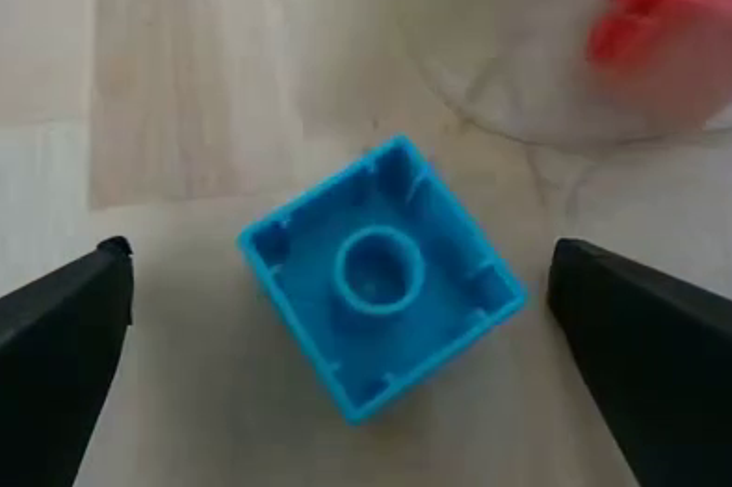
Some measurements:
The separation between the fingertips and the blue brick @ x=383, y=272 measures 0.5 in.
